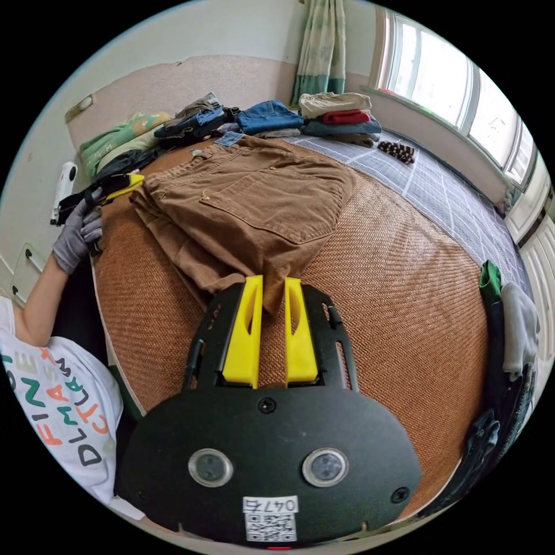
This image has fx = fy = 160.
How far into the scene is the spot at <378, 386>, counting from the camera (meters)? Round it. Estimated at 0.20 meters.
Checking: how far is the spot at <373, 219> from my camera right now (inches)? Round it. The spot at <373, 219> sits about 15 inches away.
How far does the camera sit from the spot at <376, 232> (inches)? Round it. It's roughly 14 inches from the lens.
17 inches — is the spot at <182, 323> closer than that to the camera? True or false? True
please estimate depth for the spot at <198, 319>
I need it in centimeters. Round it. Roughly 24 centimeters.
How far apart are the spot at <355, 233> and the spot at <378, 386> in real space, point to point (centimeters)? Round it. About 32 centimeters, straight-line.
